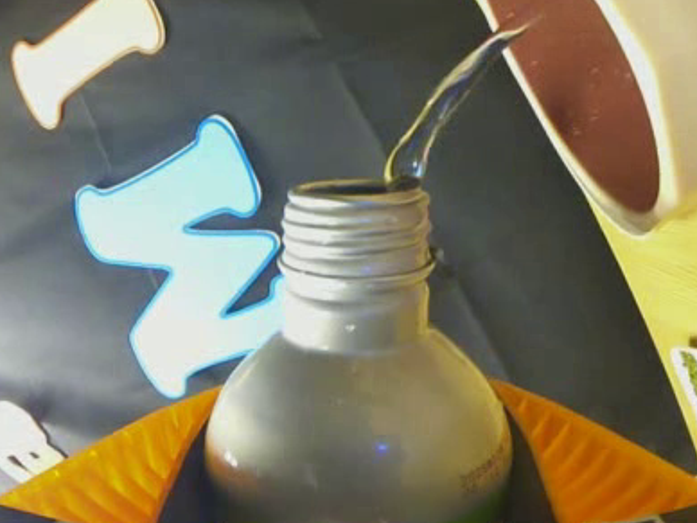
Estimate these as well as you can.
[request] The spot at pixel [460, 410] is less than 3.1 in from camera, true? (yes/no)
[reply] no
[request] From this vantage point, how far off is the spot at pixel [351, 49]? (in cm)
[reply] ~67.3 cm
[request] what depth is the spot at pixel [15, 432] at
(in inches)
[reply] ~37.3 in
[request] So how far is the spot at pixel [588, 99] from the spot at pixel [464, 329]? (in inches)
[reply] ~23.0 in
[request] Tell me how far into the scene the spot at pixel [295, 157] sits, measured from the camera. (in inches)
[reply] ~28.1 in
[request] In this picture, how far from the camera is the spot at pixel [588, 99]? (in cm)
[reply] ~13.1 cm
